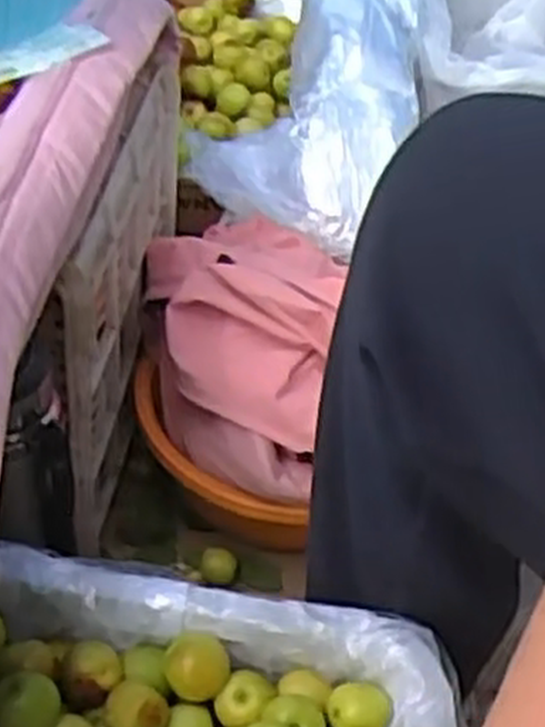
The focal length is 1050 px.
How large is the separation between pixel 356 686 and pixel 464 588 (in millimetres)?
87

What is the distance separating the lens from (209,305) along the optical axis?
791 mm

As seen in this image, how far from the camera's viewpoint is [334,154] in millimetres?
897

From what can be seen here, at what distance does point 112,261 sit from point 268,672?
0.32 m

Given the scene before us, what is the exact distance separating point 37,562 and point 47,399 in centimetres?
11.3

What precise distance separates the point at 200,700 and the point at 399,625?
0.12 metres

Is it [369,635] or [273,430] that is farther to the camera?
[273,430]

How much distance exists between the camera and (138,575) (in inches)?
22.82

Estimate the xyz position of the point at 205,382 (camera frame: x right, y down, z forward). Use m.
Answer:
(-0.051, 0.015, 0.782)

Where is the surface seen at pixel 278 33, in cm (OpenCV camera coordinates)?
(0.6, -37.2, 122.7)

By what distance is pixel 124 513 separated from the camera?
0.91 metres

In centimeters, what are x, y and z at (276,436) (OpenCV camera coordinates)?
(0.2, 5.4, 76.5)

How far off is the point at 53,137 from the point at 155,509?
0.41 metres

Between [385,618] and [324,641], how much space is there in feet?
0.12

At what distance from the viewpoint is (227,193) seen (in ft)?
3.15

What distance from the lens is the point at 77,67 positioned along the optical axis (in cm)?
66.7

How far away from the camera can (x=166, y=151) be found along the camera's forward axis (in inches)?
35.24

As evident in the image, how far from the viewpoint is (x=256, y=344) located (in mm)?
788

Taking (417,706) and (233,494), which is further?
(233,494)

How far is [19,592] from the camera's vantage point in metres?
0.57
